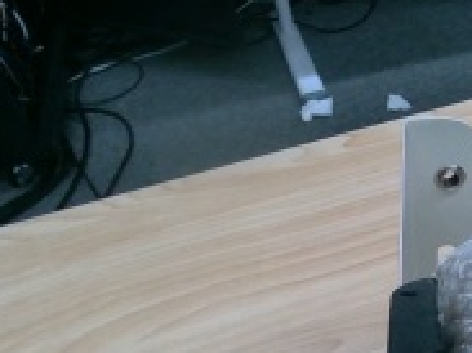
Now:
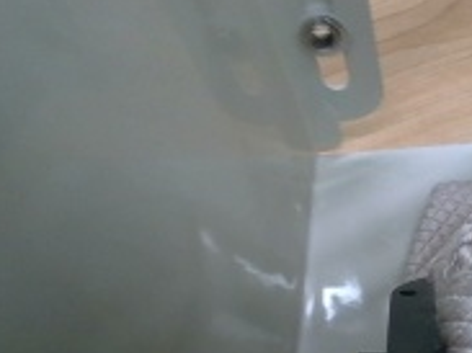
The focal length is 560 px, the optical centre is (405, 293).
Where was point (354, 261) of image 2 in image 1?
out of view
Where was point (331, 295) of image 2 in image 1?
out of view
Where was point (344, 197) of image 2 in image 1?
out of view
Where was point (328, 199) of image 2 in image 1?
out of view
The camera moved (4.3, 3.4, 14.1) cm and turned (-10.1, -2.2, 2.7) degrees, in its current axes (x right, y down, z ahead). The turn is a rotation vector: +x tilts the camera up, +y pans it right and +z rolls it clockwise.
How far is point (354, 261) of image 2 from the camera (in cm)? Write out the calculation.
Same point in image 1: out of view, so can't triangulate
Depth by eye ≈ 14.1 cm
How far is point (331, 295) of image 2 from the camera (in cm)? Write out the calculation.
Same point in image 1: out of view, so can't triangulate
Depth by eye ≈ 13.3 cm
